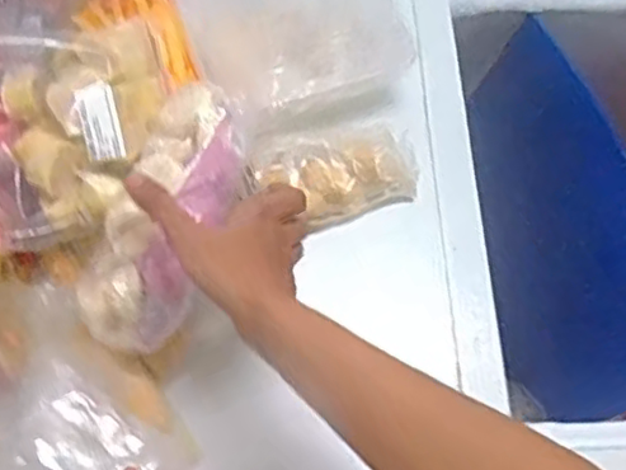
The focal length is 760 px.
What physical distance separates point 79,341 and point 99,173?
137 mm

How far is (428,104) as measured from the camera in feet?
2.559

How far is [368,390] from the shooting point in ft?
1.489

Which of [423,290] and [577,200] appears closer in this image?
[423,290]

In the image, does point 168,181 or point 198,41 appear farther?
point 198,41

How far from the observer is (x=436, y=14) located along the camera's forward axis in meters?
0.861

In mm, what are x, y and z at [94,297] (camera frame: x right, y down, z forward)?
(-167, 48, 571)

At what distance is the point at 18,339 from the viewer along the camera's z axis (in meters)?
0.556

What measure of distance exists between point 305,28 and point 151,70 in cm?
16.4

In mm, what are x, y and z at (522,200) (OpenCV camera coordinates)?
(271, -46, 1000)

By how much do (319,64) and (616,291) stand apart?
0.461 meters

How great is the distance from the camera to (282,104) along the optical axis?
68.0 cm

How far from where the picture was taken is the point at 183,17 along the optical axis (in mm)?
728

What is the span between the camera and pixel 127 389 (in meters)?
0.615

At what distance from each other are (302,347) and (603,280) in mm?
572

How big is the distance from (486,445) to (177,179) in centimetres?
30.3

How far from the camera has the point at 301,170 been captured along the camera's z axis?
0.700 meters

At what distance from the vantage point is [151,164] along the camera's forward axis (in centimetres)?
57.9

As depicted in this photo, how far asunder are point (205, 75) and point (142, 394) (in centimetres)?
30.4

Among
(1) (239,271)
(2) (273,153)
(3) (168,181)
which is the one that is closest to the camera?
(1) (239,271)

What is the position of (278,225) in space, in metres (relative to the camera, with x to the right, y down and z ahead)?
(-0.026, -0.007, 0.554)

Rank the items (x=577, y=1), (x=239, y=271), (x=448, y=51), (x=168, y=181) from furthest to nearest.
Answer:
(x=577, y=1) → (x=448, y=51) → (x=168, y=181) → (x=239, y=271)

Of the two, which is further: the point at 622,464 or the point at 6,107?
the point at 622,464
